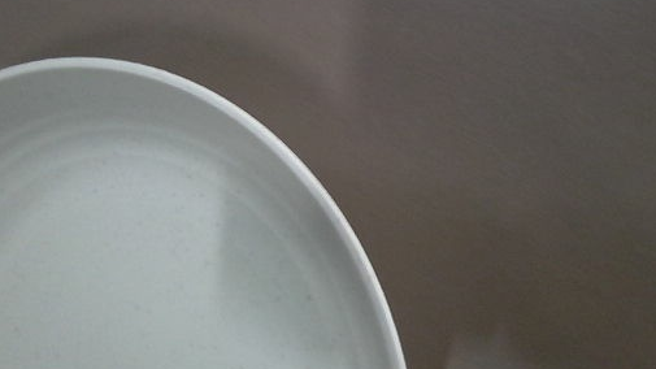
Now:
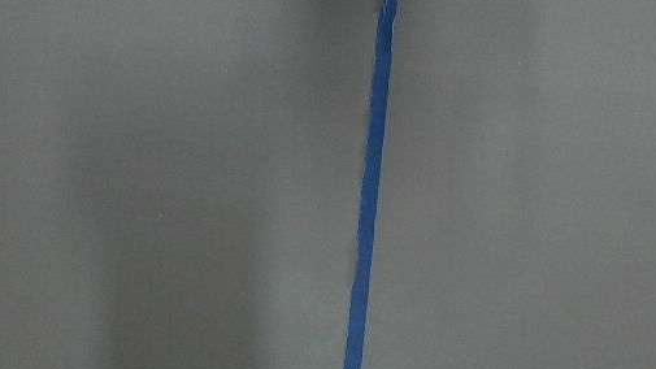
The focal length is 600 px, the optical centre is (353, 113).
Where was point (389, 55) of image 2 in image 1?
out of view
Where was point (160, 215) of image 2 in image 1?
out of view
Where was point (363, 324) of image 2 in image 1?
out of view
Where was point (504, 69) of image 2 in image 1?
out of view
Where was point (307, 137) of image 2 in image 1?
out of view
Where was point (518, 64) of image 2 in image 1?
out of view
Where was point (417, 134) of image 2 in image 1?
out of view
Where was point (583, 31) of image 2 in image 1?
out of view
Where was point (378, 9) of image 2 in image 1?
out of view
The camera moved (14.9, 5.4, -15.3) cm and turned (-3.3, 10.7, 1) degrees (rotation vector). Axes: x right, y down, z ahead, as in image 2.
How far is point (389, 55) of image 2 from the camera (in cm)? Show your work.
Match in image 1: out of view, so can't triangulate
Depth by eye ≈ 34.7 cm
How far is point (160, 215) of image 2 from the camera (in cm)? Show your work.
Match in image 1: out of view, so can't triangulate
Depth by eye ≈ 34.6 cm
